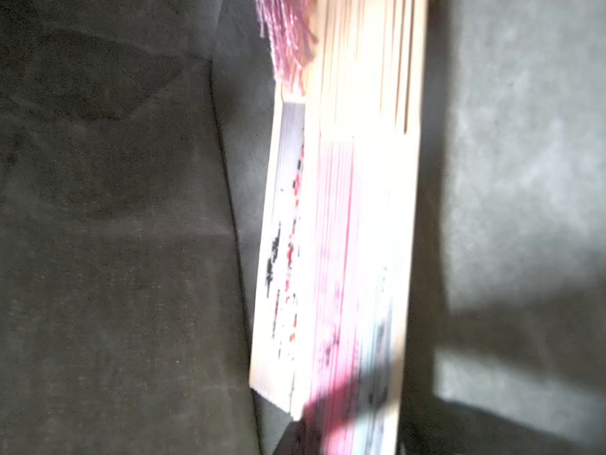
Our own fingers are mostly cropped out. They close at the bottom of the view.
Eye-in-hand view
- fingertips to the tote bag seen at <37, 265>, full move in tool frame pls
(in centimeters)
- 11.0 centimeters left, 3.3 centimeters up, 3.7 centimeters forward
